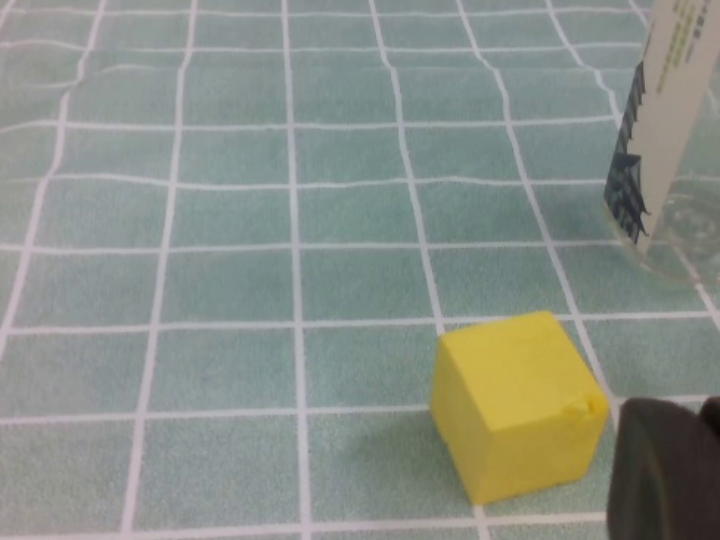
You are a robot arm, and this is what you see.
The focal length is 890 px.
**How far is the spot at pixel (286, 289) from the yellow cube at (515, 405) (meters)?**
A straight line from the spot at pixel (286, 289) to the yellow cube at (515, 405) would be 0.108 meters long.

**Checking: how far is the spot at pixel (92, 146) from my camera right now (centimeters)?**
In this image, the depth of the spot at pixel (92, 146) is roughly 36.9 centimeters.

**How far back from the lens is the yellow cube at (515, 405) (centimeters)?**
The yellow cube at (515, 405) appears at a camera distance of 22.7 centimeters.

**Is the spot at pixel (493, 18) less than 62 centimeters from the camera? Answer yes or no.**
Yes.

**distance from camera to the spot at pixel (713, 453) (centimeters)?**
The distance from the camera to the spot at pixel (713, 453) is 9.4 centimeters.

